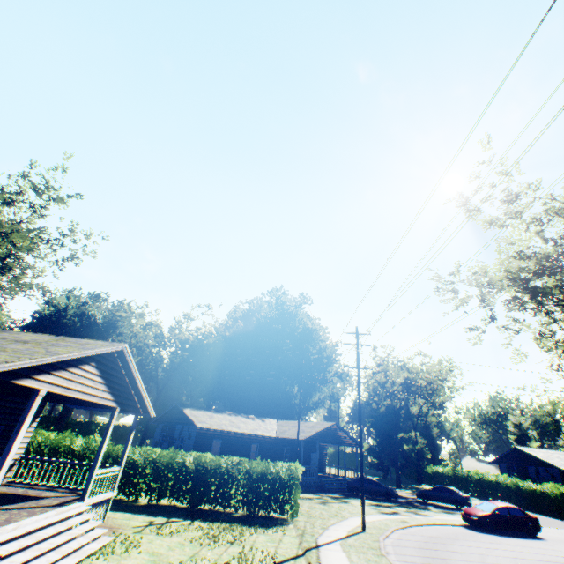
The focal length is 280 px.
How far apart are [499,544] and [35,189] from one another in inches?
1866

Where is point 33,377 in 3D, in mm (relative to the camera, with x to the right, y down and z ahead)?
(-7058, 2720, 8023)

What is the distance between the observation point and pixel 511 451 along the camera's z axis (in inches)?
1591

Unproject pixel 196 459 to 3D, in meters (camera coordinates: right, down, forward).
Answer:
(-5.24, 10.94, 17.38)

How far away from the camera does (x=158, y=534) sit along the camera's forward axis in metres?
11.7

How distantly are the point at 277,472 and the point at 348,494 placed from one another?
1686cm

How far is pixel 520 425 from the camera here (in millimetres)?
64625

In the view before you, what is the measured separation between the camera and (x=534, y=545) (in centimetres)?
1683

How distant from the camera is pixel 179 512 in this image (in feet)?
50.6

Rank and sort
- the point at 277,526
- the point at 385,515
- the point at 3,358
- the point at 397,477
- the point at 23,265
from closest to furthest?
the point at 3,358
the point at 277,526
the point at 385,515
the point at 23,265
the point at 397,477

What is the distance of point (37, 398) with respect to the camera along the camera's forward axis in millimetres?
8234

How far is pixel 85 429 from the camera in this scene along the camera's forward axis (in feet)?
217

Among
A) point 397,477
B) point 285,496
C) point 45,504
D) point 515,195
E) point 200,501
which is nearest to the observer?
point 45,504

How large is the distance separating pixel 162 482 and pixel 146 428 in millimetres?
31177

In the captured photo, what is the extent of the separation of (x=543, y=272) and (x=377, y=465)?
5166cm

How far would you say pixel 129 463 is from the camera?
16.9m

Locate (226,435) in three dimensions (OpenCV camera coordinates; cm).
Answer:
(-593, 1629, 2988)

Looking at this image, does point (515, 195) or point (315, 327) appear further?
point (315, 327)

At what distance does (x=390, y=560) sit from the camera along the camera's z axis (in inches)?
456

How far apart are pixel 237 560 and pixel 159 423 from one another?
2909 cm

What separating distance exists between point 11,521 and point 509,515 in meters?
28.1

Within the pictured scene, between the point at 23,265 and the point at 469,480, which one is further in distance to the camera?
the point at 469,480

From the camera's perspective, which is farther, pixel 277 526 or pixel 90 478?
pixel 277 526
